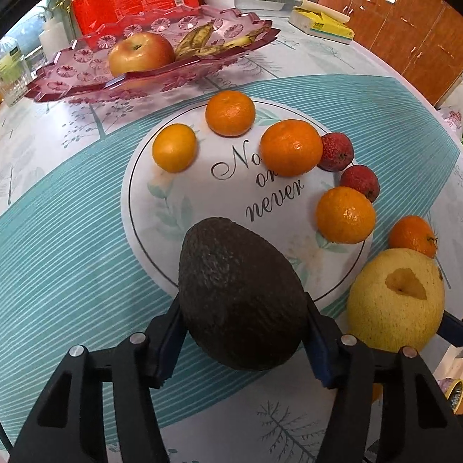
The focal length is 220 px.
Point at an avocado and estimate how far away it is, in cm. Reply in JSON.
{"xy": [242, 299], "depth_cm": 7.9}
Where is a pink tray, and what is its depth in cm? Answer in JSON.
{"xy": [90, 86], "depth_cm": 8.9}
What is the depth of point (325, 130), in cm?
18.7
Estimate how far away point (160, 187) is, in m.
0.147
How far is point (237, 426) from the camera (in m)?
0.103
